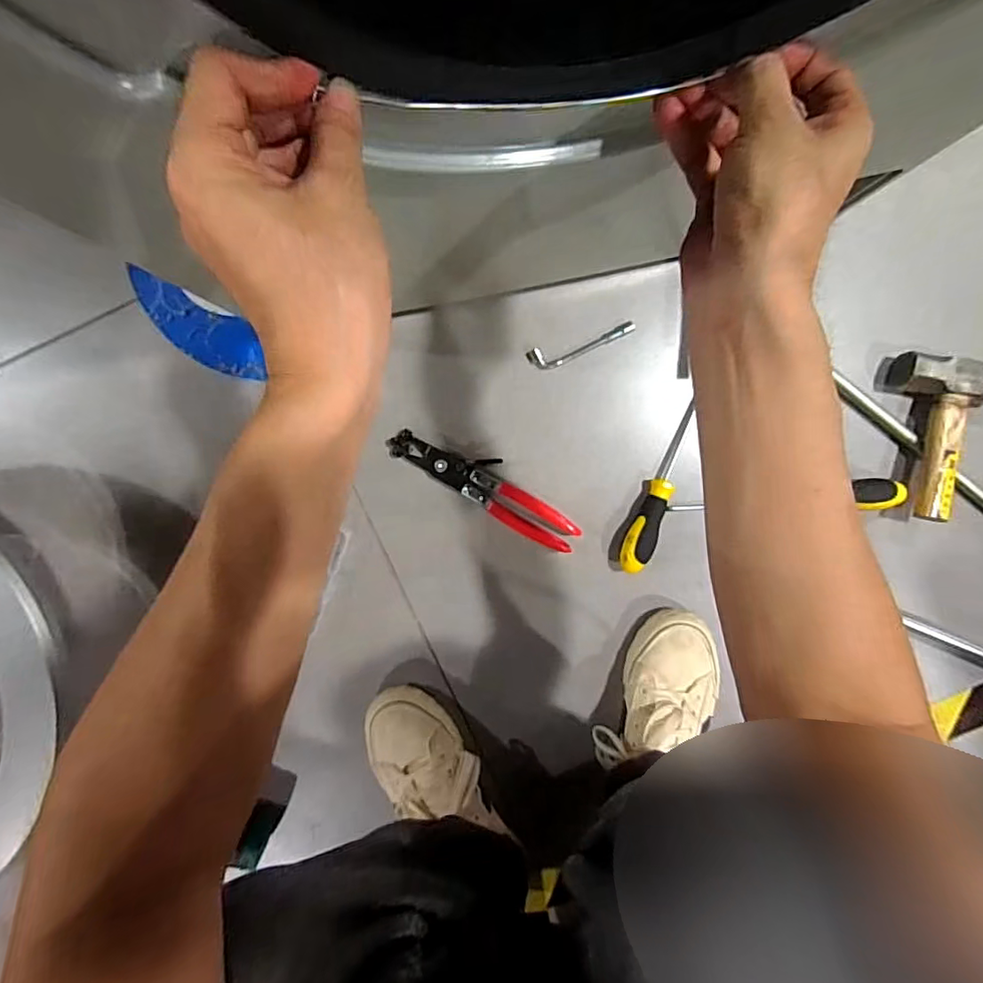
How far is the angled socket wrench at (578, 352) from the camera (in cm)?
55.9
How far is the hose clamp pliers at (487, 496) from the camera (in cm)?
57.1
